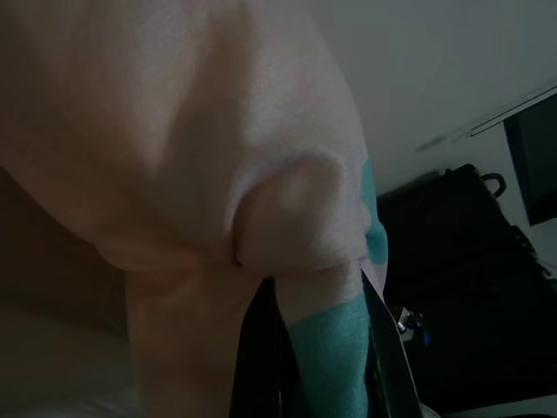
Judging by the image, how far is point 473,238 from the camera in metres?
0.939

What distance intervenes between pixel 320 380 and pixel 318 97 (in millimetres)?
57

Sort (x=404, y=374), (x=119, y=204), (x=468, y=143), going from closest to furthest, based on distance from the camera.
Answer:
1. (x=404, y=374)
2. (x=119, y=204)
3. (x=468, y=143)

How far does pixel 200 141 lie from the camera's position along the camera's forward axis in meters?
0.071

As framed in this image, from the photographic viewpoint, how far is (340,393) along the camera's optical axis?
0.211 ft

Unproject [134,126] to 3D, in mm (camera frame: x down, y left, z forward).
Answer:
(-17, 29, 71)

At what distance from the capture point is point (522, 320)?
86.9cm

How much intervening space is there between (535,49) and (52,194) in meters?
1.057

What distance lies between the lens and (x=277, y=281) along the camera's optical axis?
7.5 cm

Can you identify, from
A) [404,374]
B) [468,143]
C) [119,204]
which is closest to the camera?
[404,374]

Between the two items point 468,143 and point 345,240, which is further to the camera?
point 468,143

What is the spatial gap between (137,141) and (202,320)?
2.28 inches

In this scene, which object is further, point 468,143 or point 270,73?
point 468,143

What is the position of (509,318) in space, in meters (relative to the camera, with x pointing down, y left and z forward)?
(0.267, -0.559, 0.885)

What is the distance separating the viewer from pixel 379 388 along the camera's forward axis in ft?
0.209

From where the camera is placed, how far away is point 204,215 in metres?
0.078

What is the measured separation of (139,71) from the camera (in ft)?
0.224

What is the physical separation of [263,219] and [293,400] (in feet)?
0.113

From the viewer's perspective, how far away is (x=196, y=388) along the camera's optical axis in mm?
105

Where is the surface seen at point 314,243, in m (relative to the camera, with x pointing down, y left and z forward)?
(0.006, -0.006, 0.069)

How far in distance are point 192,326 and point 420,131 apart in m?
0.890

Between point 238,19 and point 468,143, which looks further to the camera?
point 468,143

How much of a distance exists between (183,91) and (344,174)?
0.036 meters
